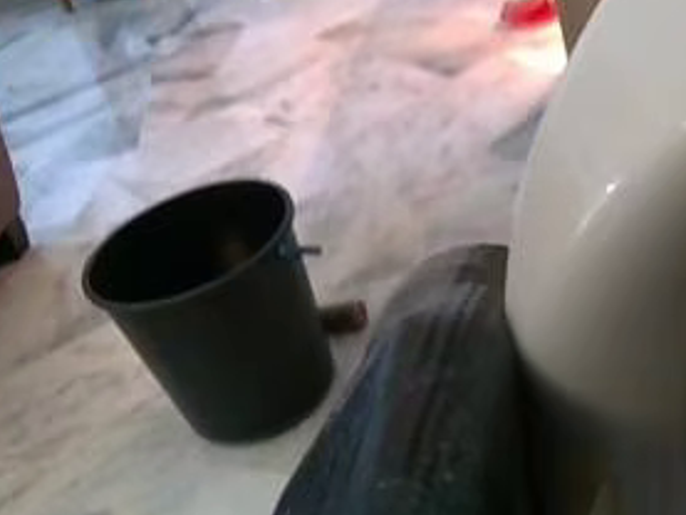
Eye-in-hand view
the surface at (603, 248) depth value:
2.5 inches
the surface at (605, 432) depth value:
2.8 inches
the surface at (516, 303) depth value:
2.8 inches
